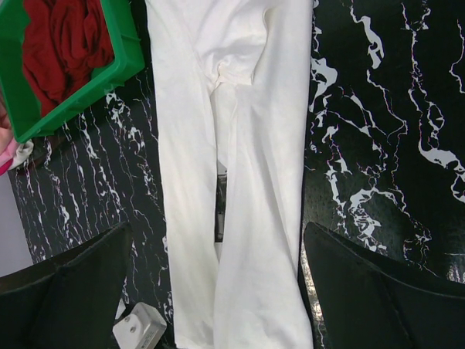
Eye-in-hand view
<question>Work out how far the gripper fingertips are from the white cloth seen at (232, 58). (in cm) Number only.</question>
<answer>29</answer>
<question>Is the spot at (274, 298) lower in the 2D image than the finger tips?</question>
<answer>yes</answer>
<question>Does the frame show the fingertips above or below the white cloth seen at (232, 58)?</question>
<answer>below</answer>
